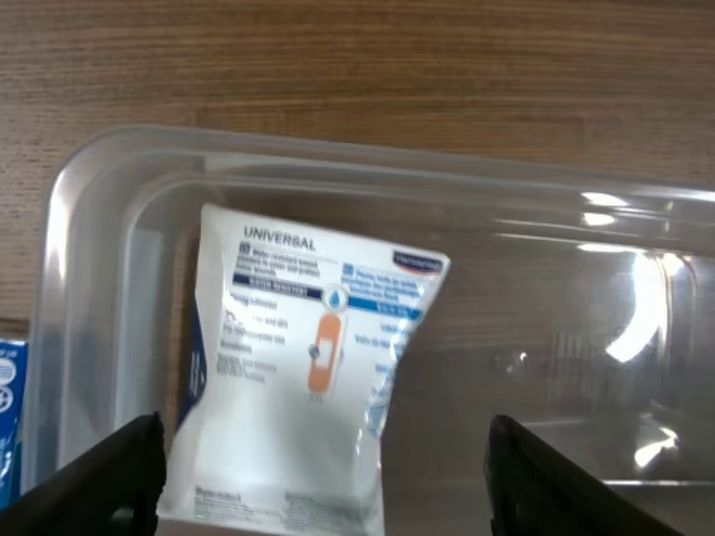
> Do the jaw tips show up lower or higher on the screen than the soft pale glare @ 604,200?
Lower
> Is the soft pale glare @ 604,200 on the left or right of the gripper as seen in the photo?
Right
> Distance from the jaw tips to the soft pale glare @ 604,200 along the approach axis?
~14.2 centimeters
